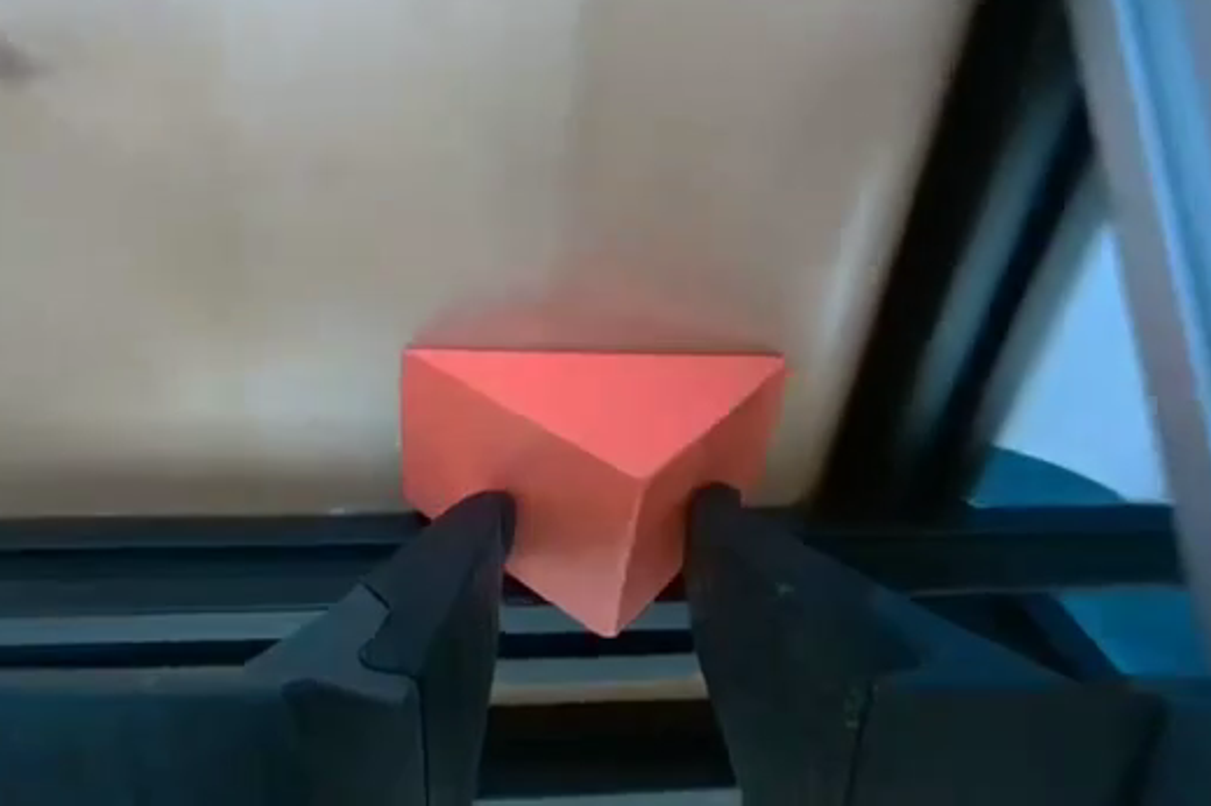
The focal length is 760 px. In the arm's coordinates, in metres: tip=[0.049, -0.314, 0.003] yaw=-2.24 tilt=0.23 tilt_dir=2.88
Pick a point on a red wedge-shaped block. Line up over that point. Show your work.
Red wedge-shaped block: pixel (590, 471)
Spot straight below the gripper: (581, 523)
Offset right in the picture ≈ -0.001 m
Offset up in the picture ≈ 0.014 m
Picture right, in the arm's axes = (cos(yaw), sin(yaw)) = (cos(-2.24), sin(-2.24)) = (-0.620, -0.784)
Picture up, in the arm's axes = (-sin(yaw), cos(yaw)) = (0.784, -0.620)
Move = offset right · picture right + offset up · picture up = -0.001 · (-0.620, -0.784) + 0.014 · (0.784, -0.620) = (0.012, -0.008) m
Goal = tip + move = (0.049, -0.314) + (0.012, -0.008) = (0.061, -0.322) m
Distance to move = √(0.012² + (-0.008)²) = 0.014 m
Lined up already (within 0.02 m)? 0.014 < 0.02, so yes
